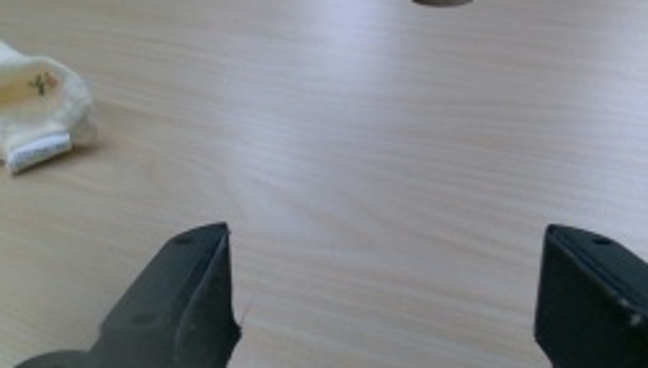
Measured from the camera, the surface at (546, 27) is 0.37 m away.
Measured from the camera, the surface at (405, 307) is 0.18 m away.
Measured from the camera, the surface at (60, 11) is 0.46 m away.
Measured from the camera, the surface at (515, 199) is 0.23 m away.
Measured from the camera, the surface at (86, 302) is 0.20 m away.
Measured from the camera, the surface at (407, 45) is 0.36 m away.
